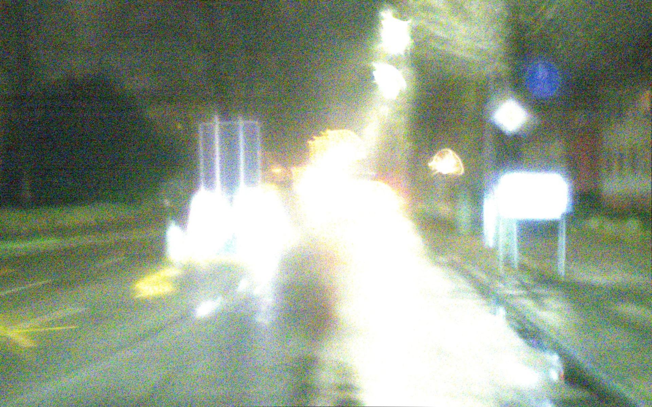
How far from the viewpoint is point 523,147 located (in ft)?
62.2

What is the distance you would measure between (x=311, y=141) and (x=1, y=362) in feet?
50.3

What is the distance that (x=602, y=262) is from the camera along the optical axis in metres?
18.5

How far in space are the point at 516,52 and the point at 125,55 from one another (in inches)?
1027

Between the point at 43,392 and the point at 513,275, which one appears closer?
the point at 43,392

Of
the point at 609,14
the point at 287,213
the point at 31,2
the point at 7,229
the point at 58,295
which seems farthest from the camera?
the point at 31,2

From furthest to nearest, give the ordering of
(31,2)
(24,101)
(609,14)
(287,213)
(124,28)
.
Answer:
(31,2) > (24,101) > (124,28) > (287,213) > (609,14)

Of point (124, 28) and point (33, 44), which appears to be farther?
point (33, 44)

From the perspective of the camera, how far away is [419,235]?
62.0 feet

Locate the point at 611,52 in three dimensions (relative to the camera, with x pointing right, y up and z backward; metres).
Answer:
(4.66, 2.38, -18.85)

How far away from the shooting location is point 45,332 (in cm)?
1184

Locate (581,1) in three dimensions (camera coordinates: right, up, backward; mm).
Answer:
(5123, 3911, -23117)

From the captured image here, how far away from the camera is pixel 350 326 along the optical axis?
1342cm

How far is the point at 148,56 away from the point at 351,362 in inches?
1306

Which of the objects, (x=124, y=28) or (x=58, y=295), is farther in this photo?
(x=124, y=28)

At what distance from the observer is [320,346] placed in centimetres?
1167

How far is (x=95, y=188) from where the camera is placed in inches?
2215

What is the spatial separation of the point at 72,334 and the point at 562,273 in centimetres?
917

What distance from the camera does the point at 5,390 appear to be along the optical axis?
8743 mm

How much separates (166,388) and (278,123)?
1625cm

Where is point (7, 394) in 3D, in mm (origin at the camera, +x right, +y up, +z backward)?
(-2343, -1438, -8611)

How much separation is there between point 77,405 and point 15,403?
0.43 meters

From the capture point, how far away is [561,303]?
15.5 meters
